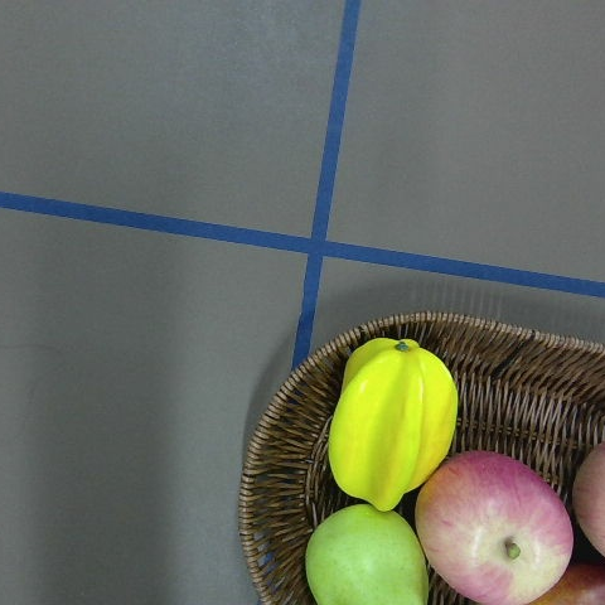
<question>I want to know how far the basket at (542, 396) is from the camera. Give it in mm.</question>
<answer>378 mm from the camera.</answer>
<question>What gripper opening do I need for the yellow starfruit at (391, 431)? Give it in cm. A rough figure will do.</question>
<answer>Just about 7 cm.</answer>
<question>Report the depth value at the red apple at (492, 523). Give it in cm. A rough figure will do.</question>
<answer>About 31 cm.</answer>
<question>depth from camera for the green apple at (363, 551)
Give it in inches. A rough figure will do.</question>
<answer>13 in from the camera.</answer>
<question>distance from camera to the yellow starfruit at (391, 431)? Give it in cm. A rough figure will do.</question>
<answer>Around 31 cm.</answer>
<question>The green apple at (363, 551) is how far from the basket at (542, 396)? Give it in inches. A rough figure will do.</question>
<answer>Just about 6 in.</answer>
